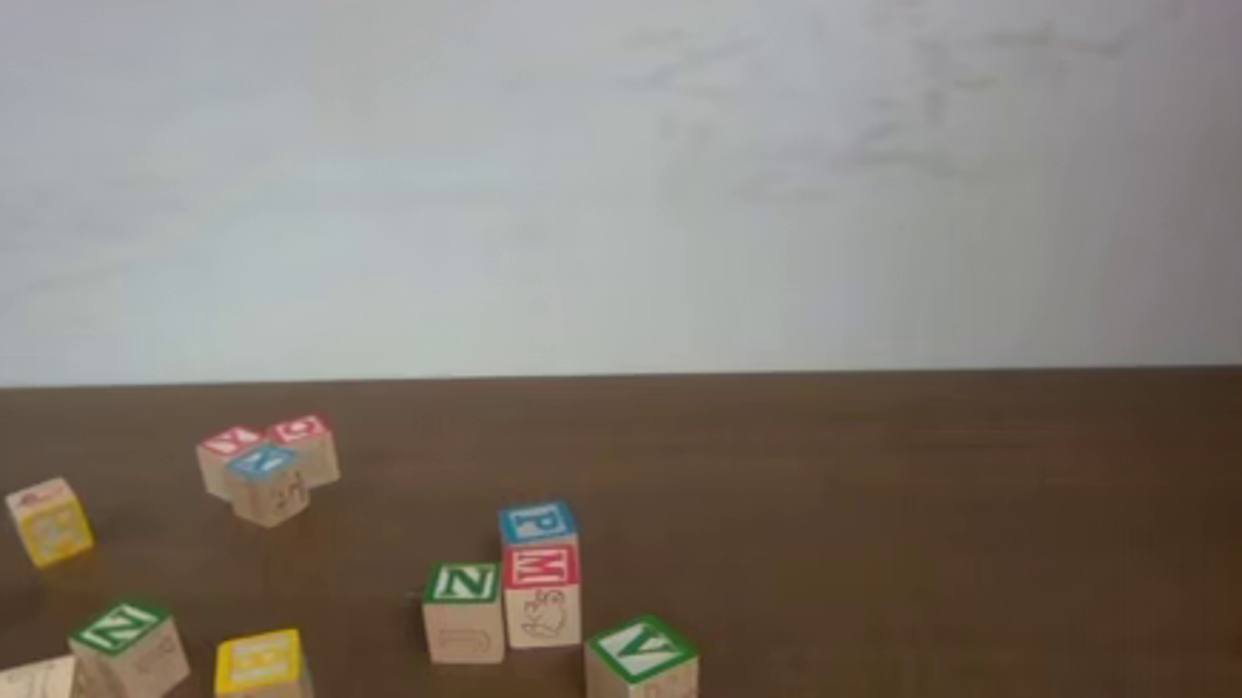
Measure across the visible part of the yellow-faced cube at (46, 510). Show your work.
Actual size ≈ 4.0 cm
Endpoints: (36, 484), (64, 556)
Size in the image = √((64 - 36)² + (556 - 484)²) = 77 px
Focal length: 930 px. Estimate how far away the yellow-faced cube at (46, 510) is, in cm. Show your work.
Distance = focal length · actual size / size in the image = 930 · 4.0 / 77 = 48.3 cm
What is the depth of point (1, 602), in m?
0.45
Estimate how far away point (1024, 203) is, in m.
0.53
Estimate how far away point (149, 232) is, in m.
0.63
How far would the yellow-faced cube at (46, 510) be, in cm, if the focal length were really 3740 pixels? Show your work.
Distance = focal length · actual size / size in the image = 3740 · 4.0 / 77 = 194.3 cm
